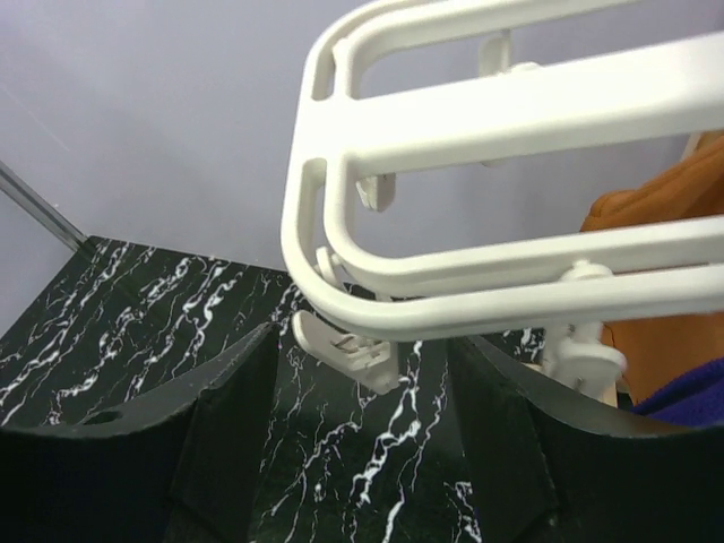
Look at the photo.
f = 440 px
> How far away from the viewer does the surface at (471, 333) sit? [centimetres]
roughly 10.5 cm
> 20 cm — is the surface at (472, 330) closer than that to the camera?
yep
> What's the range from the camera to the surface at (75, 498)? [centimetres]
roughly 5.2 cm
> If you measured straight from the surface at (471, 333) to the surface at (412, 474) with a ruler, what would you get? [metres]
roughly 0.450 m
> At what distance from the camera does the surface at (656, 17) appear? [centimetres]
roughly 27.3 cm
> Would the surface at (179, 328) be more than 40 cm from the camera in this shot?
yep
